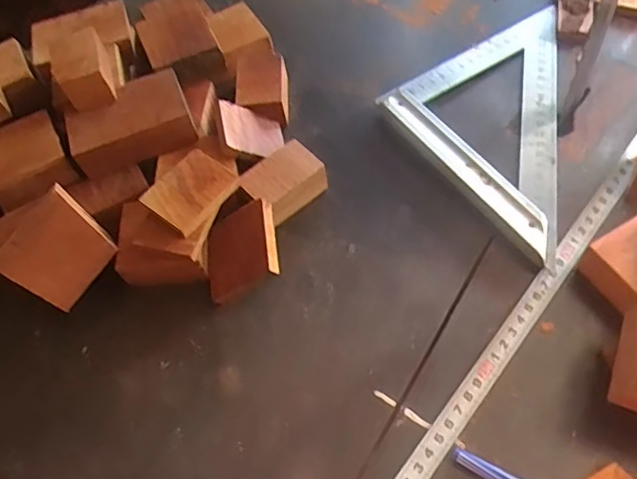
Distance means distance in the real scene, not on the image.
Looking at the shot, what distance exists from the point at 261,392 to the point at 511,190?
214mm

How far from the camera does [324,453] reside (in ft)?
1.04

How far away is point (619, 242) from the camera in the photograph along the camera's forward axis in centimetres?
33.4

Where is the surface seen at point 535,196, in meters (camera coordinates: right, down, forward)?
(0.149, -0.030, 0.382)

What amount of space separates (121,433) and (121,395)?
0.02 meters

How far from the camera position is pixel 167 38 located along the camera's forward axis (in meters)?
0.43

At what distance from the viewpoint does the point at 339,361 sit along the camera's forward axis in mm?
346

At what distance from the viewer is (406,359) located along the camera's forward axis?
0.34 m

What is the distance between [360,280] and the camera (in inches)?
14.71

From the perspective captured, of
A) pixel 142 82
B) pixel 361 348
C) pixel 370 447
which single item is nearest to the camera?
pixel 370 447

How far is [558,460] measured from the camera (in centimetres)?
30.5

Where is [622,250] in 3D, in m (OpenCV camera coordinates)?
(0.182, 0.007, 0.331)

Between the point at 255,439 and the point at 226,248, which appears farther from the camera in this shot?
the point at 226,248

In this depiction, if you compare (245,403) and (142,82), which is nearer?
(245,403)

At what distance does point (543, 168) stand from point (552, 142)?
0.03m

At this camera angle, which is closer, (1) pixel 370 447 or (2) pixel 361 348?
(1) pixel 370 447

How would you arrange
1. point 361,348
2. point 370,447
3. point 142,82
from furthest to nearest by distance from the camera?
1. point 142,82
2. point 361,348
3. point 370,447

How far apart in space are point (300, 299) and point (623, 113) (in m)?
0.28

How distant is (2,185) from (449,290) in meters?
0.31

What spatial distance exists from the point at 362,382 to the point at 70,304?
0.20 metres

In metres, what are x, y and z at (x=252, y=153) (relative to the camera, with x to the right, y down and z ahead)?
(-0.048, -0.062, 0.404)

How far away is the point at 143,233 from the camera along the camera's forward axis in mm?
376

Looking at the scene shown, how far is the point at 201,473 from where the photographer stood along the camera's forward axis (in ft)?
1.06
